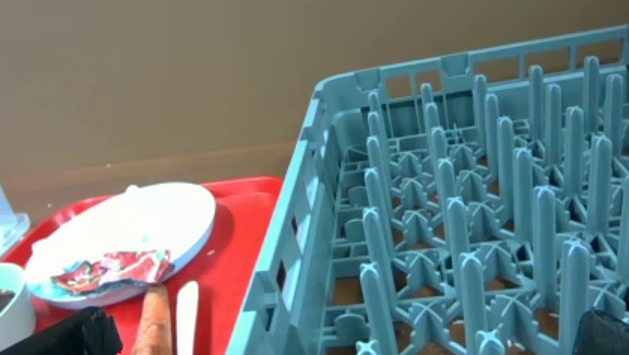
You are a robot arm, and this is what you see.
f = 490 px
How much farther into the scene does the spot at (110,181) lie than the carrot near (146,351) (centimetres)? 34.4
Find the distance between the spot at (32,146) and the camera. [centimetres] 74.9
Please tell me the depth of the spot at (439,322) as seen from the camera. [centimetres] 30.9
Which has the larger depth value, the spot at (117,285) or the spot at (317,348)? spot at (117,285)
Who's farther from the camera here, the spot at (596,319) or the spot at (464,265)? spot at (464,265)
